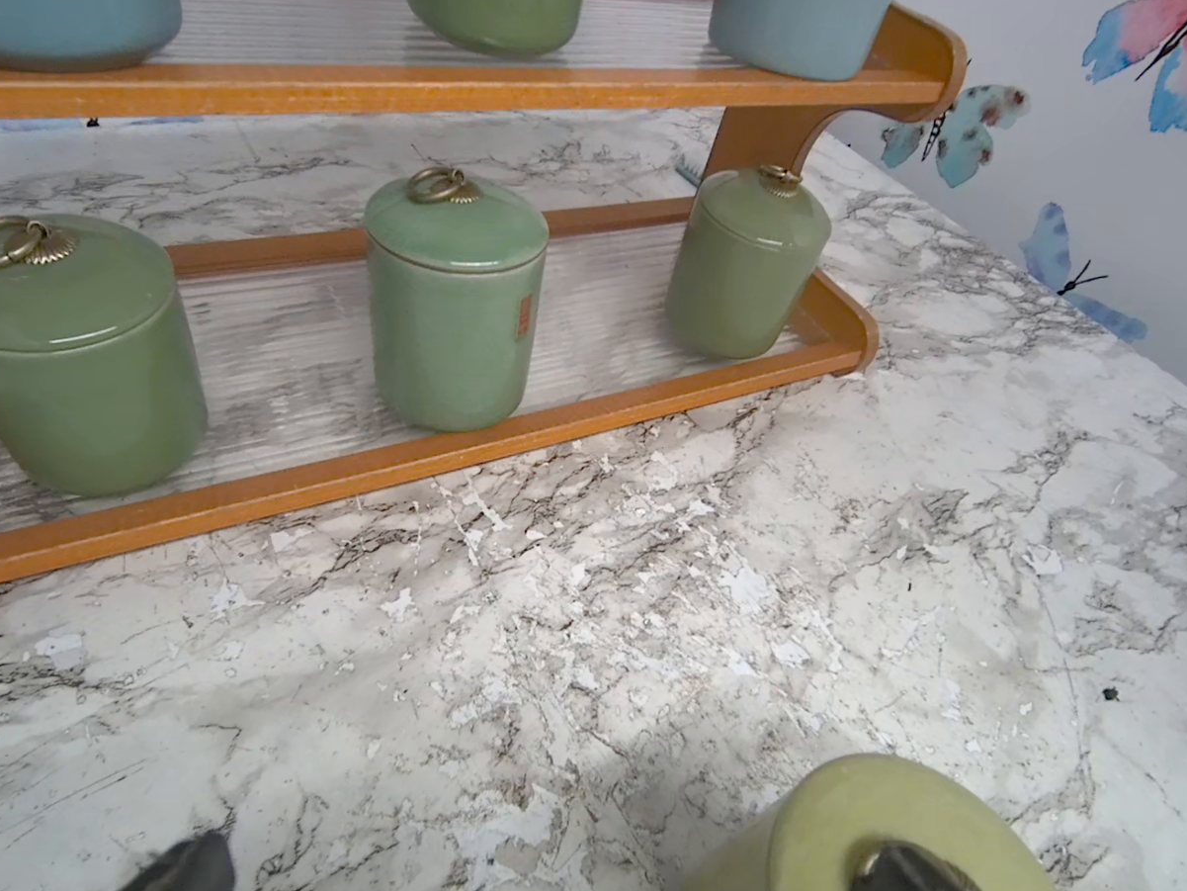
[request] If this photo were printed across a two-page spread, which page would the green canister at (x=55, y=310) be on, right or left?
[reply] Left
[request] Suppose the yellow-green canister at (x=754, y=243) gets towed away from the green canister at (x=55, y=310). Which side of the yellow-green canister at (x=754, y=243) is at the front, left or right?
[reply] Right
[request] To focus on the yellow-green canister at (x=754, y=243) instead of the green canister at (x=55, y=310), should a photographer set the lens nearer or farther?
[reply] Farther
